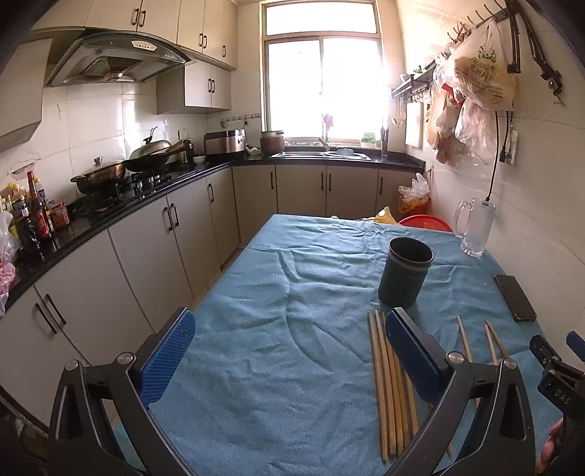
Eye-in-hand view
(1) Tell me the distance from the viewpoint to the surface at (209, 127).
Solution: I'd estimate 2032 mm.
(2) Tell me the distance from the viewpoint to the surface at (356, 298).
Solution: I'd estimate 382 mm.
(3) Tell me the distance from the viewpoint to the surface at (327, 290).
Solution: I'd estimate 404 mm.
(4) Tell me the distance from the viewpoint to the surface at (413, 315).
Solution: I'd estimate 334 mm.
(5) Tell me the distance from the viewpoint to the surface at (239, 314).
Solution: I'd estimate 349 mm.
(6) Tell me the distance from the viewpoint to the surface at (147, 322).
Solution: I'd estimate 896 mm.
